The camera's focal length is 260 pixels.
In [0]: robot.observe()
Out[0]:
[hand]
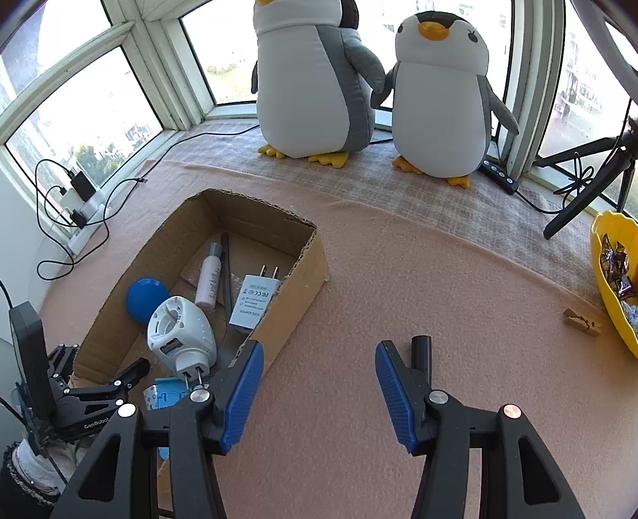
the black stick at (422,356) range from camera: 7.0 inches.
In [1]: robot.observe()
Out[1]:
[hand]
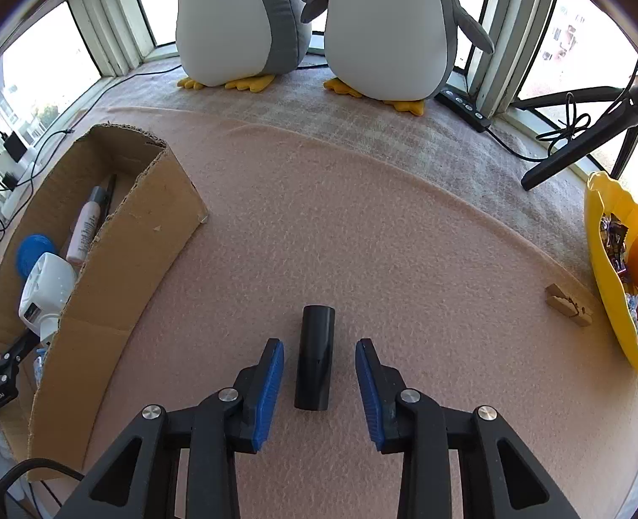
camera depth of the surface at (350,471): 4.1 inches.
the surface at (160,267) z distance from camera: 5.6 inches.
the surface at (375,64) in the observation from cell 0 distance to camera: 9.6 inches.
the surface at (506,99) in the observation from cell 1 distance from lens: 7.8 inches.
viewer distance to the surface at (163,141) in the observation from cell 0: 21.6 inches.
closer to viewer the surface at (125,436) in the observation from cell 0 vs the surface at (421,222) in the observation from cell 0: The surface at (125,436) in the observation from cell 0.
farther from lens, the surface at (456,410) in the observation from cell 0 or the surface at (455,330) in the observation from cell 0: The surface at (455,330) in the observation from cell 0.
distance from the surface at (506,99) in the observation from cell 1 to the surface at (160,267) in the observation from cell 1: 14.6 inches.
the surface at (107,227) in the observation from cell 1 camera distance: 3.6 inches.
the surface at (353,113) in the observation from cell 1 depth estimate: 8.5 inches.
